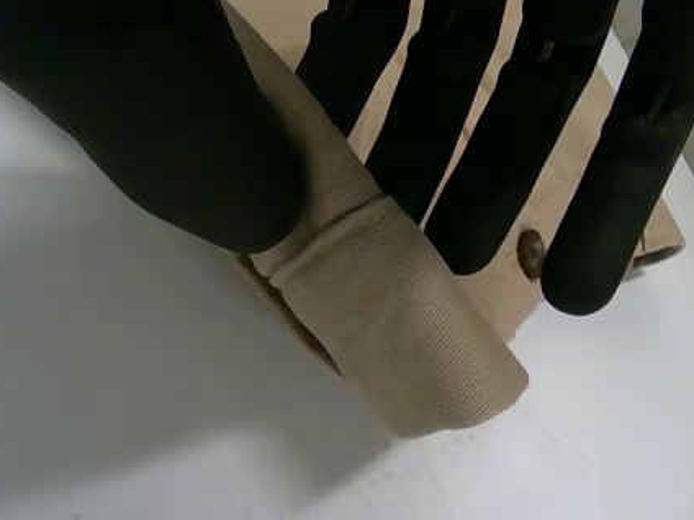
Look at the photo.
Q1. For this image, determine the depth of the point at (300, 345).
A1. ~177 millimetres

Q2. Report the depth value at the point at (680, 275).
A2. ~443 millimetres

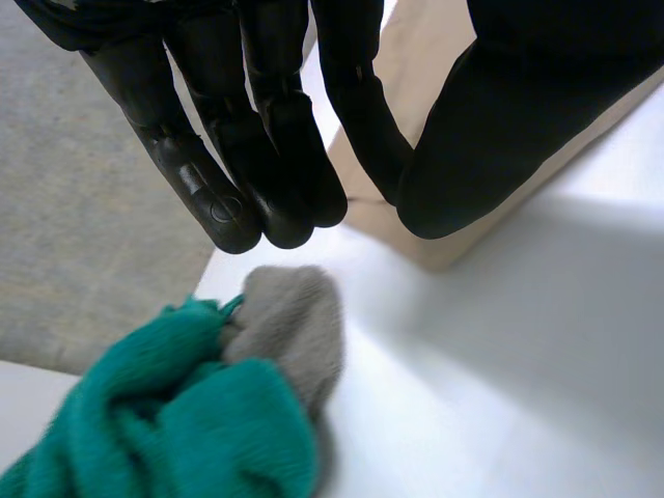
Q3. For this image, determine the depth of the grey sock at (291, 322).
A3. ~273 millimetres

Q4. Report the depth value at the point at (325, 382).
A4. ~240 millimetres

